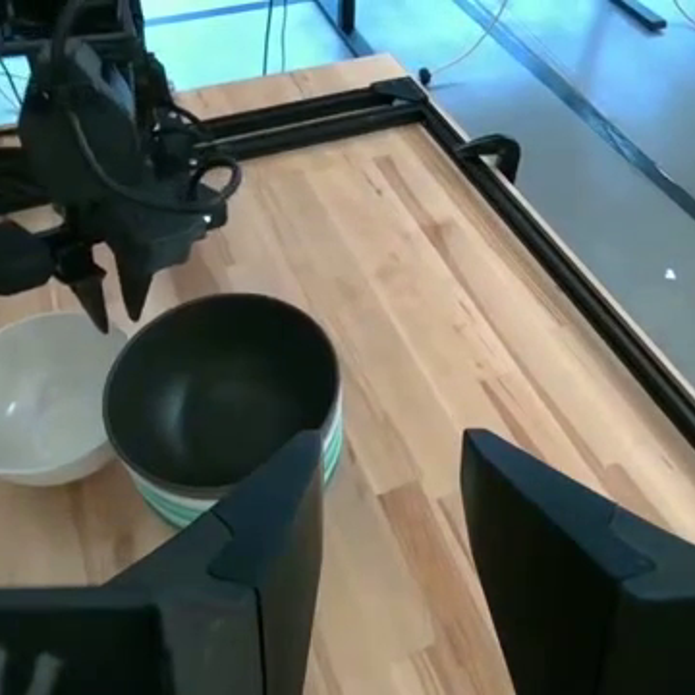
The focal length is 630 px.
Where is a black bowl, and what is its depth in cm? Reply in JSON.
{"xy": [222, 383], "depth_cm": 46.5}
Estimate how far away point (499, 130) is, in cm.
236.8
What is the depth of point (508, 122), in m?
2.395
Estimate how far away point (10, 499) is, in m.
0.509
